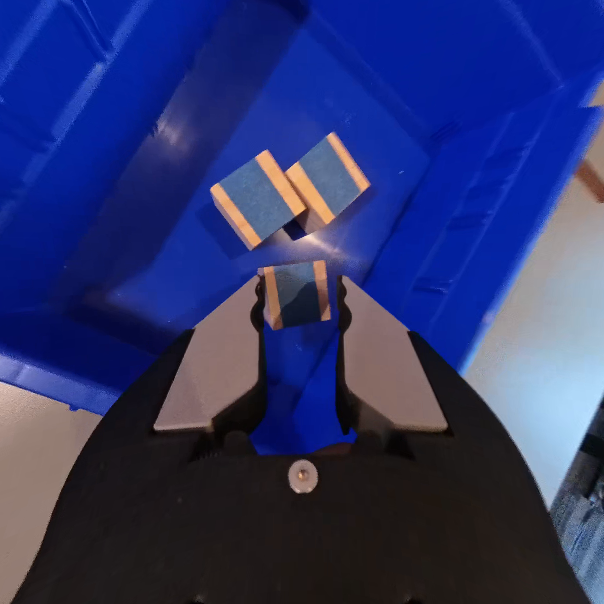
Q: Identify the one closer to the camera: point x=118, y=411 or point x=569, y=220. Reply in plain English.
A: Going with point x=118, y=411.
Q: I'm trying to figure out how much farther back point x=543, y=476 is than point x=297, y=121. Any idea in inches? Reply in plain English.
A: It's 4.9 in farther away.
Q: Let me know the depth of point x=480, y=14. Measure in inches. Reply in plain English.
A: Point x=480, y=14 sits about 5.5 in away.
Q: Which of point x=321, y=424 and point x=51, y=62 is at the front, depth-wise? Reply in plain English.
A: It looks like point x=51, y=62 is nearer.
